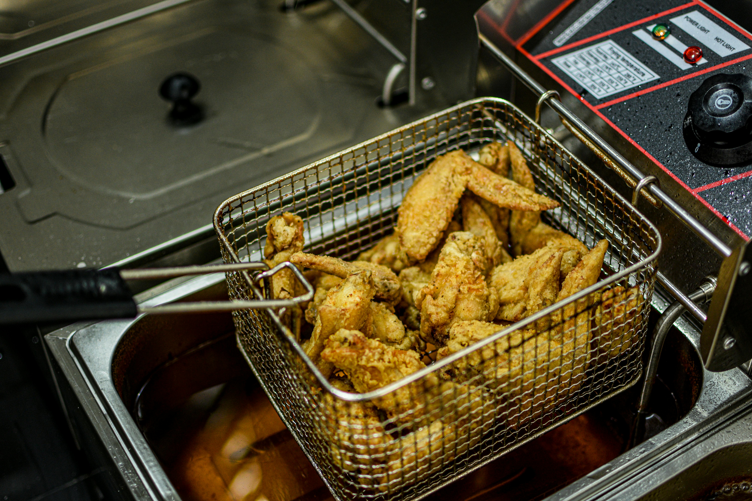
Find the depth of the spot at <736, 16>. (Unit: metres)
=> about 0.674m
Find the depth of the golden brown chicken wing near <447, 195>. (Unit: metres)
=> about 0.680m
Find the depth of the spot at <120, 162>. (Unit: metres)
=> about 0.808m
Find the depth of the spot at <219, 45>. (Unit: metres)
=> about 0.919m
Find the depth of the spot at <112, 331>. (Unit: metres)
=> about 0.690m
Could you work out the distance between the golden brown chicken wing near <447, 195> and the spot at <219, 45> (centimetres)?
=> about 32.7cm
